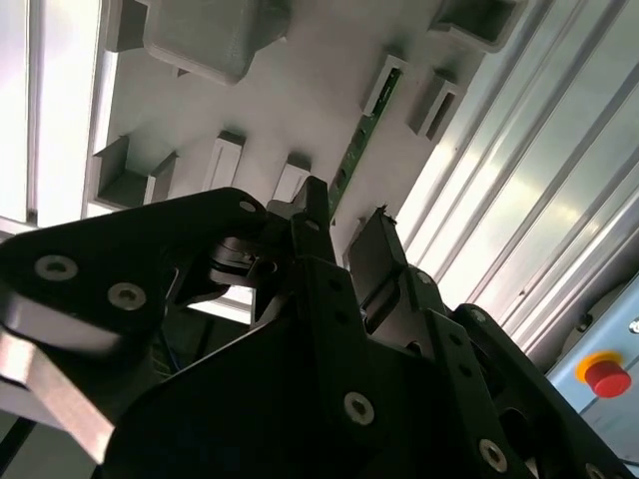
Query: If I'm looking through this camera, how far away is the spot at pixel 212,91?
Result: 0.248 meters
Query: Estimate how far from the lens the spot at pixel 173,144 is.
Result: 0.266 meters
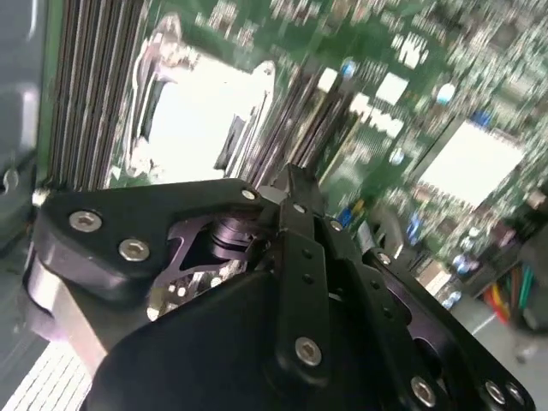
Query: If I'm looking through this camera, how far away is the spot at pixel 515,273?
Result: 0.218 meters
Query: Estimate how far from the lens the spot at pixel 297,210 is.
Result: 0.122 meters
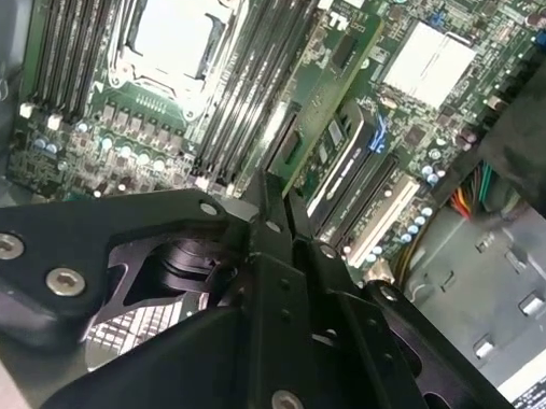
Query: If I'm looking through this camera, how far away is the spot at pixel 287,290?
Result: 0.091 meters
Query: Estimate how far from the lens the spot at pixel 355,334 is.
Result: 0.089 meters
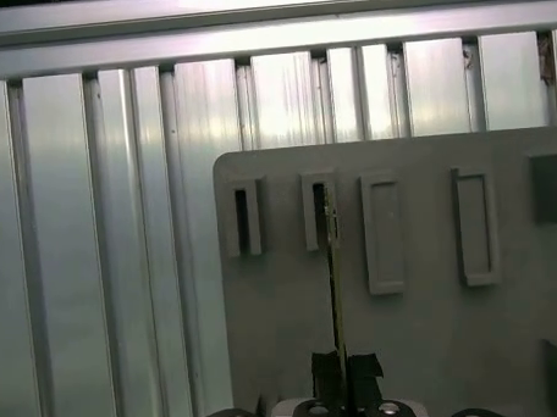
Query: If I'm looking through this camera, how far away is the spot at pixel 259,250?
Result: 0.224 meters
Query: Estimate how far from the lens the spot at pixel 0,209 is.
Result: 0.263 meters
